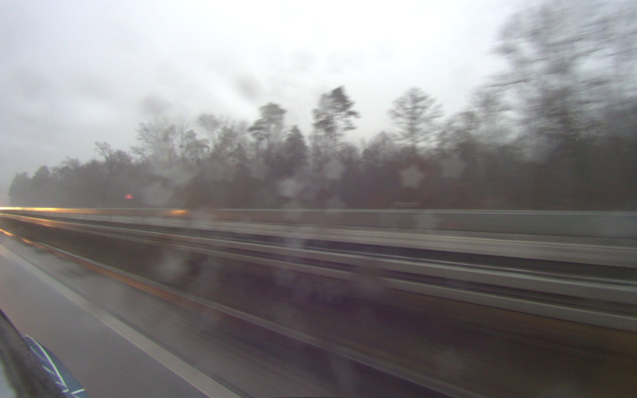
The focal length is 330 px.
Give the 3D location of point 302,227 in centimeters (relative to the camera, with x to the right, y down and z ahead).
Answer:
(-16, 41, 479)

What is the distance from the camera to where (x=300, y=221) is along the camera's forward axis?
15.4 ft

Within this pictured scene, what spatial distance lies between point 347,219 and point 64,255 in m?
9.31

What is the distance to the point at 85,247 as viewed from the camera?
10121 millimetres

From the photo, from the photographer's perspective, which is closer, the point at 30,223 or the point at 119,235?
the point at 119,235

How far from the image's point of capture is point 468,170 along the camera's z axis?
52.1m

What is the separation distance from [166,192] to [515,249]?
76.1m

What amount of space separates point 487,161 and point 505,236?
50156mm

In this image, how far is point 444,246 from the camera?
391 centimetres

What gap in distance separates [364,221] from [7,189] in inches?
1893

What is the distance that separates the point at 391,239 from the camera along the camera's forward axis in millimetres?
3818

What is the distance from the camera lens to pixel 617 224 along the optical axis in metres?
2.49

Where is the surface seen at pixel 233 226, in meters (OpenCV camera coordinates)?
(-1.40, 0.48, 5.77)

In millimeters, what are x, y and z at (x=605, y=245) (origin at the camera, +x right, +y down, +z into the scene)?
(2345, 375, 2661)

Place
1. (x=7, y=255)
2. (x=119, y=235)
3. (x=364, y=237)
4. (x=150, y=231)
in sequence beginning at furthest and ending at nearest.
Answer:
(x=7, y=255), (x=150, y=231), (x=119, y=235), (x=364, y=237)

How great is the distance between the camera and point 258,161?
4831 centimetres

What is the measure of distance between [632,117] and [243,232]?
40123mm

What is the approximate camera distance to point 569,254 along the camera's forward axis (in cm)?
305

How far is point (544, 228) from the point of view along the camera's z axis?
2818 mm

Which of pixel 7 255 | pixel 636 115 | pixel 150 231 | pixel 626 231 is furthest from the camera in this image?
pixel 636 115

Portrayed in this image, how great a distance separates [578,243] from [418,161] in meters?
30.0

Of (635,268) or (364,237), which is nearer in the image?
(635,268)
